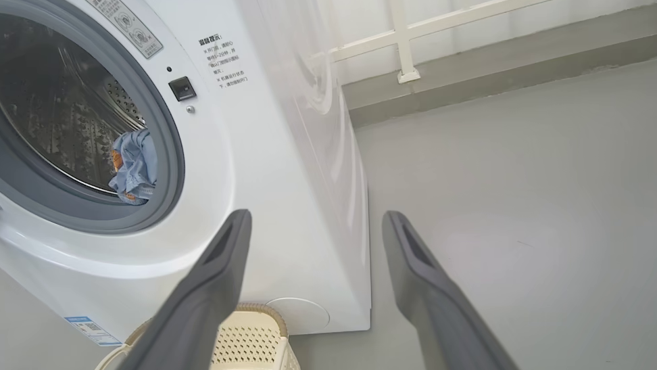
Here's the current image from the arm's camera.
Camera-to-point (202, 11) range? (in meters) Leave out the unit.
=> 0.278
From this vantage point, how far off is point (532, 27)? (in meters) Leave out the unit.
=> 1.206
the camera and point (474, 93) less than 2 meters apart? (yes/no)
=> yes
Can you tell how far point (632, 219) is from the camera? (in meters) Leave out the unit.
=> 0.611
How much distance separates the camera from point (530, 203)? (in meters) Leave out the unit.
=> 0.712
